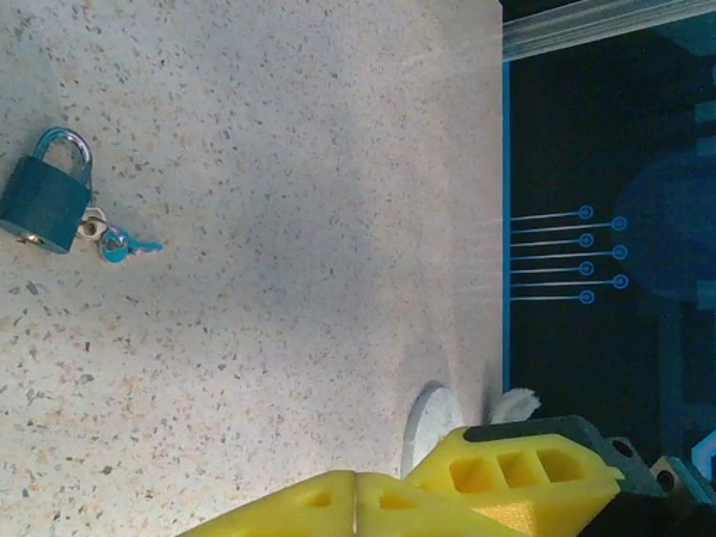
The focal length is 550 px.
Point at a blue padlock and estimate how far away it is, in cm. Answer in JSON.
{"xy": [42, 205], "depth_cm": 17.9}
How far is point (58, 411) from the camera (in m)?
0.19
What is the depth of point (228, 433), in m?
0.27
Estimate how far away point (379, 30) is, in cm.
41.4
